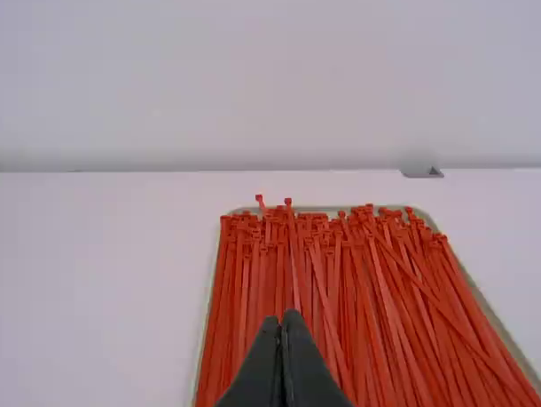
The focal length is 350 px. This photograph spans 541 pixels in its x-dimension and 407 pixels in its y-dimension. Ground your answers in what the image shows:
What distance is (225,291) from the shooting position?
0.333m

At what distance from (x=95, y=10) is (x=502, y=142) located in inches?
25.77

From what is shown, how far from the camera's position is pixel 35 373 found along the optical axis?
27.4 centimetres

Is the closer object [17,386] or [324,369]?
[324,369]

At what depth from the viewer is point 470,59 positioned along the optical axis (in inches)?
19.75

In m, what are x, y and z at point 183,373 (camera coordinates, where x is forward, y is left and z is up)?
(0.271, 0.068, -0.133)

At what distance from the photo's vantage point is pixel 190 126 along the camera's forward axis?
0.550 meters

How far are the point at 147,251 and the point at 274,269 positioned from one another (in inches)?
5.92

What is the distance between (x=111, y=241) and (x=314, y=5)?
1.315 feet

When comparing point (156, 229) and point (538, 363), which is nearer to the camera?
point (538, 363)

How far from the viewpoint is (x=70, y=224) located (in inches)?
17.33

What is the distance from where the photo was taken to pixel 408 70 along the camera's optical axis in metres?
0.510

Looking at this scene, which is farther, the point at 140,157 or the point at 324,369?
the point at 140,157

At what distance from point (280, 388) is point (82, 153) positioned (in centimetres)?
60.1

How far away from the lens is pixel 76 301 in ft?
1.098

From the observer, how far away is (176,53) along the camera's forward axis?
49.4 cm

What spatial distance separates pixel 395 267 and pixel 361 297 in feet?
0.194

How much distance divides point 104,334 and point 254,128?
1.188ft

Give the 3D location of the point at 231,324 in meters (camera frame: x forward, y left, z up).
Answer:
(0.303, 0.034, -0.106)

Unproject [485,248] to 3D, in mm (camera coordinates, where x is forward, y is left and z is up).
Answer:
(396, -253, -53)

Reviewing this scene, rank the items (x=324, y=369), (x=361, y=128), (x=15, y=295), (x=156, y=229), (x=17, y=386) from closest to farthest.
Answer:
1. (x=324, y=369)
2. (x=17, y=386)
3. (x=15, y=295)
4. (x=156, y=229)
5. (x=361, y=128)

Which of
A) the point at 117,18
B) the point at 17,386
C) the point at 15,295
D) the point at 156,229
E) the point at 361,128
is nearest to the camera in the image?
the point at 17,386

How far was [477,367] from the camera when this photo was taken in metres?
0.268
